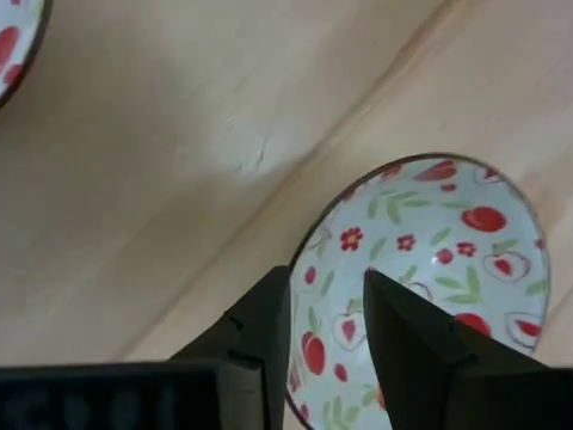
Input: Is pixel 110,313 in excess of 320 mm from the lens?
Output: nope
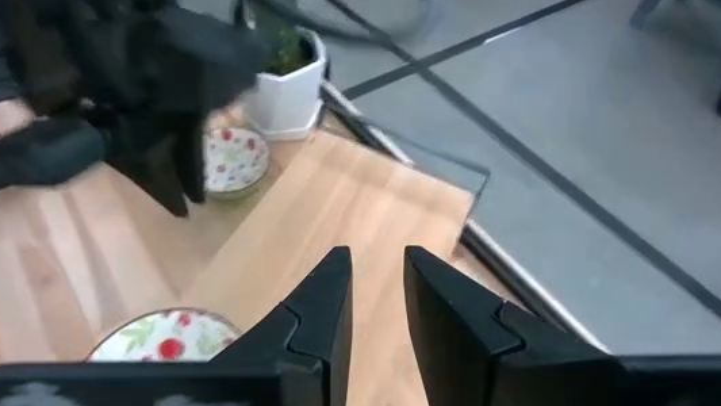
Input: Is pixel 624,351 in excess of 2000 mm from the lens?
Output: nope
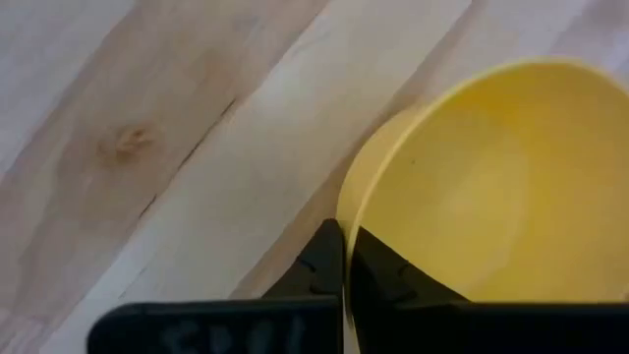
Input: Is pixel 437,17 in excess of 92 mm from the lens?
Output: yep
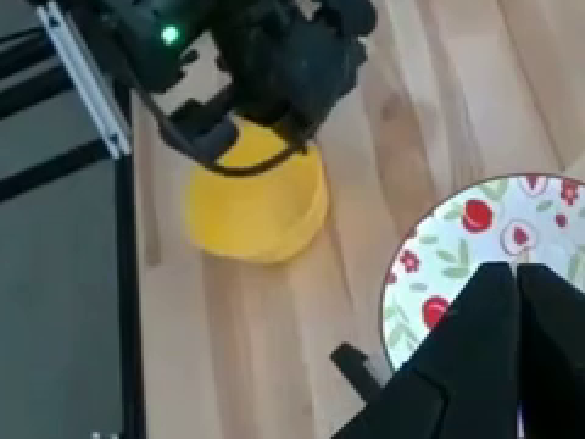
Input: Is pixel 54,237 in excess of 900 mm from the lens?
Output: yep
